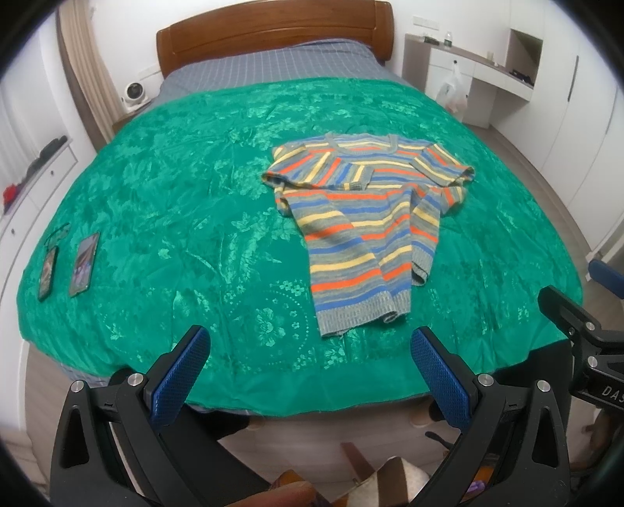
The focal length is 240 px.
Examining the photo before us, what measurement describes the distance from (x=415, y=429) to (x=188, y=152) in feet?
3.54

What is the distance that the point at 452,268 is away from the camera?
31.3 cm

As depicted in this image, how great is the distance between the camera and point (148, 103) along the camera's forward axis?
128.3 cm

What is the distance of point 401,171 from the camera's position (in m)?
0.42

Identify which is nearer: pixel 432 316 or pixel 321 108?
pixel 432 316

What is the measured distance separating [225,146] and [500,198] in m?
0.64

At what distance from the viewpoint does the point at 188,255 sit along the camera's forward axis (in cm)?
32.0

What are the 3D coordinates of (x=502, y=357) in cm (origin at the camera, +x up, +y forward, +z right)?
(-14.3, 23.6, 27.8)

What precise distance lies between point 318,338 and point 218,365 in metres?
0.12

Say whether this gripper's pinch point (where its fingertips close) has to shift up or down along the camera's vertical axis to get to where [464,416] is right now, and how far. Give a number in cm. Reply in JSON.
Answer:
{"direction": "down", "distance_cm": 2.0}

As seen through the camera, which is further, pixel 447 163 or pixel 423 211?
pixel 447 163

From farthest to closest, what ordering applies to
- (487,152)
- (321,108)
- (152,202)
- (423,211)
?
(321,108) > (487,152) > (152,202) > (423,211)

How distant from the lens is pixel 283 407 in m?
0.23

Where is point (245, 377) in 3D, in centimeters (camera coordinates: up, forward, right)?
(-13.7, 24.2, -7.2)

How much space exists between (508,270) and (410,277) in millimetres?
219

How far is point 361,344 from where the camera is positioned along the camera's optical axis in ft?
0.86

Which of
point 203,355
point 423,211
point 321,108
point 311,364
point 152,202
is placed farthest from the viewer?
point 321,108

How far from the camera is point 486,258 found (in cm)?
31.9

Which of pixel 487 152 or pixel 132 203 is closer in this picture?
pixel 132 203

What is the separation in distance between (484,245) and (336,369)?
0.32 m

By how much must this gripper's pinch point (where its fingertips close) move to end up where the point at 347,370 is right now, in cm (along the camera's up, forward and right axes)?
(-9.4, 12.0, 4.5)

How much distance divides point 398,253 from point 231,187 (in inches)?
11.91

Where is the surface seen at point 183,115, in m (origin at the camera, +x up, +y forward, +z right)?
(0.547, 0.704, -0.480)

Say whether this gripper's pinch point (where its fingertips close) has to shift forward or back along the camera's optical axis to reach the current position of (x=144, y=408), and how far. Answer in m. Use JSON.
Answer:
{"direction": "back", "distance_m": 0.077}

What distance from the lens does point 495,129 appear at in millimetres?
1631

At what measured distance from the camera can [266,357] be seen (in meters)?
0.26

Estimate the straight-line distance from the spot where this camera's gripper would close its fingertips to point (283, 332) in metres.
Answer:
0.15
